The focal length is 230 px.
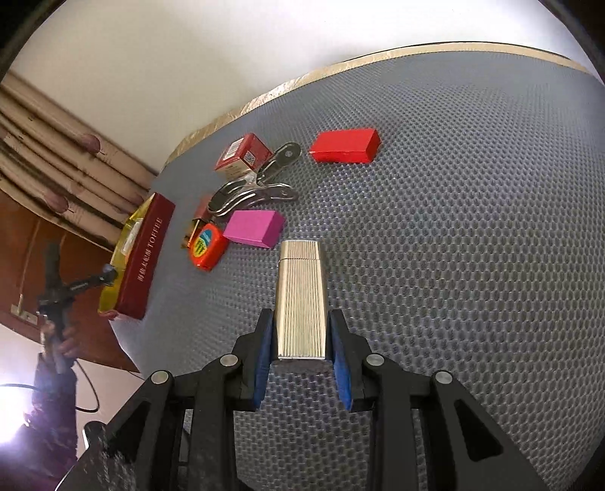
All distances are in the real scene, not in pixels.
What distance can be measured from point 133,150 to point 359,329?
1.125 meters

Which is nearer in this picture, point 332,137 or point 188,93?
point 332,137

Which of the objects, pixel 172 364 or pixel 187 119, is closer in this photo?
pixel 172 364

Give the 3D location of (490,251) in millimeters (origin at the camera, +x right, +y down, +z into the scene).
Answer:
(115, -1, 107)

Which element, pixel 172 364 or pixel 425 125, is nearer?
pixel 425 125

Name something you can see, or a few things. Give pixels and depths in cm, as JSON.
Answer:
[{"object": "lighter", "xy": [301, 302], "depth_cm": 11.6}]

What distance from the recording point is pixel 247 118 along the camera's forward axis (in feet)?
1.419

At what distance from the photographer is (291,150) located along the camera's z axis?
0.840 feet

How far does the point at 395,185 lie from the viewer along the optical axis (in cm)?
16.6

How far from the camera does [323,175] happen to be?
0.218m

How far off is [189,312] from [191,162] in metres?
0.427

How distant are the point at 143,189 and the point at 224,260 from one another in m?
0.956

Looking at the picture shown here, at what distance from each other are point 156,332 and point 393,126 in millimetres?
410

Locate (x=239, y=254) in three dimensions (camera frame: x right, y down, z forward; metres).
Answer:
(-0.065, 0.001, 0.240)

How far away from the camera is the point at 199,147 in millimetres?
541

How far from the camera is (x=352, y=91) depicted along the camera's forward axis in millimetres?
258

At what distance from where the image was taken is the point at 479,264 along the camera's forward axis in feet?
0.358

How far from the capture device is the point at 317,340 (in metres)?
0.103
